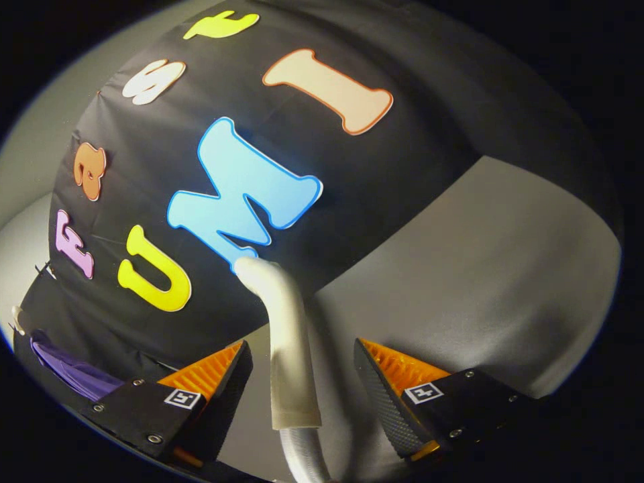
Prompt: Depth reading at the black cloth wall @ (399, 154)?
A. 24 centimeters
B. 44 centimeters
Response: B.

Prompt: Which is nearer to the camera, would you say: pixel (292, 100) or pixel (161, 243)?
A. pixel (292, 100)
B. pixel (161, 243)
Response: A.

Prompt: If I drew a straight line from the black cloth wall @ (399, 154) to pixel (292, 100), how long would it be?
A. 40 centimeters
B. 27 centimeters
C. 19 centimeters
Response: B.

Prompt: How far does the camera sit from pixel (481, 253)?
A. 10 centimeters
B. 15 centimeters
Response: B.

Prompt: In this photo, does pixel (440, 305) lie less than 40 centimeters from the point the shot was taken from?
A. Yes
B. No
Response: A.

